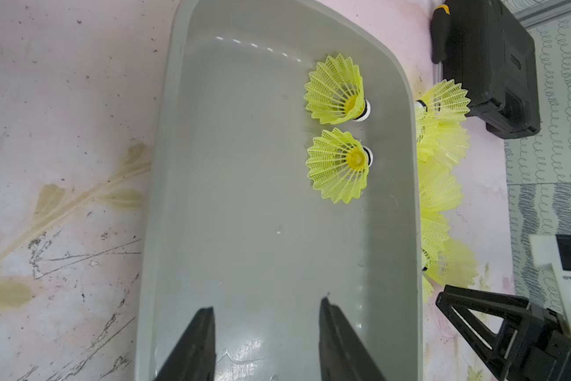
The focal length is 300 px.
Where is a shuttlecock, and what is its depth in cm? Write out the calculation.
Position in the image: (337, 103)
Edge pixels: (331, 57), (340, 122)
Size in the image = √((340 − 331)² + (122 − 57)²) = 66 px
Actual size ≈ 6.2 cm
Depth = focal length × actual size ÷ size in the image = 300 × 6.2 ÷ 66 = 28.2 cm
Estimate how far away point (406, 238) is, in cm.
29.8
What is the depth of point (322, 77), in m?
0.304
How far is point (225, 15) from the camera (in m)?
0.231
